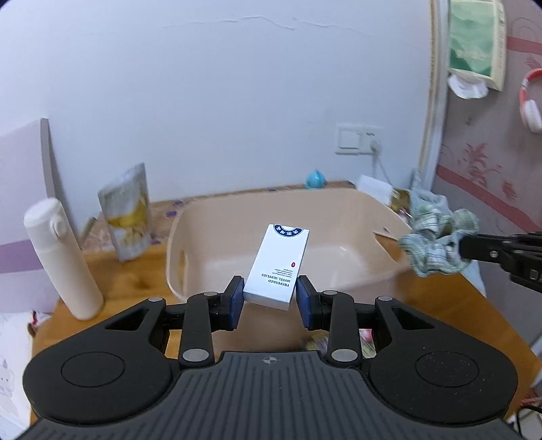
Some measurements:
Prompt: Say the depth of point (x=255, y=278). Round it. Spell it out.
Response: fourteen centimetres

Prompt: Compare the depth of point (x=344, y=416) and point (x=195, y=41); which is closer to the camera?
Response: point (x=344, y=416)

Prompt: In the actual world, point (x=107, y=273) is how far from point (x=255, y=278)? Round it. Spell it out.
Response: thirty-seven centimetres

Prompt: Estimate the distance between the camera and point (x=107, y=273). Round it. Spell it out.
Response: thirty-eight centimetres

Prompt: How far apart are point (x=367, y=244) and point (x=244, y=12) in real space, point to point? Round it. Spell it out.
Response: fifty-eight centimetres

